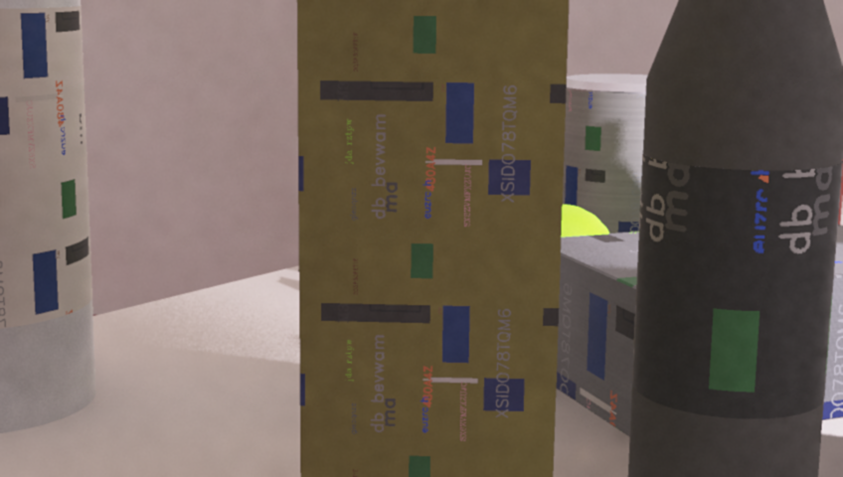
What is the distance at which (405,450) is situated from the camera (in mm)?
350

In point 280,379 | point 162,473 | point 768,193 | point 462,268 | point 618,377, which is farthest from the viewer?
point 280,379

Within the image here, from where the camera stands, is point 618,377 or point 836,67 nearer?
point 836,67

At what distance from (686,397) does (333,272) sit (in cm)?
12.4

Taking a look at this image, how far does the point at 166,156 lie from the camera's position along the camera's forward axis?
4046mm

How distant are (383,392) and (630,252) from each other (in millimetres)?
216

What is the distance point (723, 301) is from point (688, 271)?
0.044ft

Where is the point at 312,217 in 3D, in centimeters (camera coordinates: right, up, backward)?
(-2.8, 0.5, -33.9)

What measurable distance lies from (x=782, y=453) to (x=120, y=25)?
3799 mm

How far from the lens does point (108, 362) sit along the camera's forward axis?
0.58 metres

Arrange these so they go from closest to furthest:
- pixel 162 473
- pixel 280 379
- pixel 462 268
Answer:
pixel 462 268 → pixel 162 473 → pixel 280 379

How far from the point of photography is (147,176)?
407.0 cm

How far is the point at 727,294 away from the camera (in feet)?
1.27

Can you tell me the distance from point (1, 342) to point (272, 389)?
113 millimetres

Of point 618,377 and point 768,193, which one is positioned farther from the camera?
point 618,377

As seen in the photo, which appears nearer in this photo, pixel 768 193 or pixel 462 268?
pixel 462 268

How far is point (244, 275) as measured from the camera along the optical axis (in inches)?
160.47

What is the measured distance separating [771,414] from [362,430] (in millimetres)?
129

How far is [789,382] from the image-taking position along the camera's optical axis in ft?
1.29

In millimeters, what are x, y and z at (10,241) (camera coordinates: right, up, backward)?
(-149, -1, -478)

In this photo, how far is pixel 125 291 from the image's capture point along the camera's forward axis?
416.1cm

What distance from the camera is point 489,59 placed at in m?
0.33

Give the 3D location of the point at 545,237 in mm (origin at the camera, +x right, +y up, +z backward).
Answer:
(32, 0, -337)
